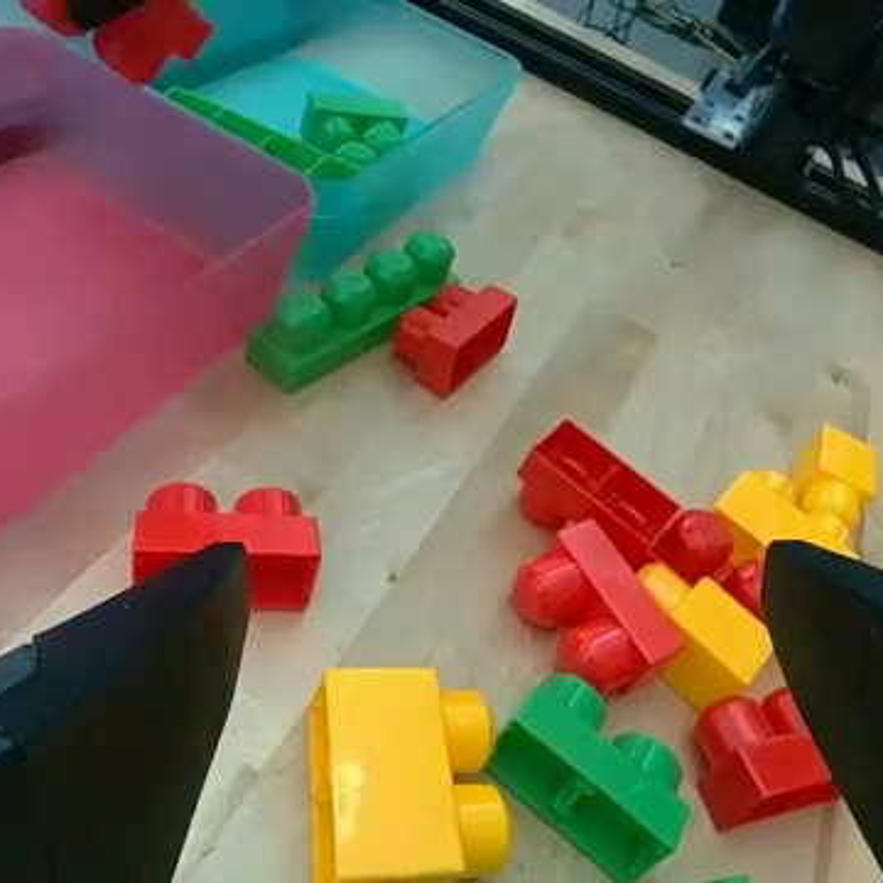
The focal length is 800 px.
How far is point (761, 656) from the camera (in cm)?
31.3
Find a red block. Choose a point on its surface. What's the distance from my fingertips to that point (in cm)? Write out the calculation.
Where the fingertips would meet: at (499, 589), depth ~ 11.0 cm
Red block: at (182, 523), depth ~ 27.8 cm
Ahead = object depth - fingertip depth = 27.8 - 11.0 = 16.8 cm
Right of the fingertips ~ -9.5 cm
Down from the fingertips ~ 0.7 cm
Total distance = sqrt(ahead**2 + right**2 + down**2) = sqrt(16.8**2 + (-9.5)**2 + 0.7**2) = 19.3 cm
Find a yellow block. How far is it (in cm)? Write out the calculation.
Pixel: (727, 651)
Edge pixels: (641, 579), (746, 685)
Apparent size = sqrt((746 - 641)**2 + (685 - 579)**2) = 149 px
Real size ~ 5.6 cm
Depth = focal length * real size / apparent size = 800 * 5.6 / 149 = 30.1 cm
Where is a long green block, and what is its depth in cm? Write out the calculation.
Pixel: (597, 783)
Edge pixels: (555, 828), (634, 734)
Apparent size = sqrt((634 - 555)**2 + (828 - 734)**2) = 123 px
Real size ~ 4.2 cm
Depth = focal length * real size / apparent size = 800 * 4.2 / 123 = 27.3 cm
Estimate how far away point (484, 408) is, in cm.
40.7
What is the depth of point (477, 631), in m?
0.320
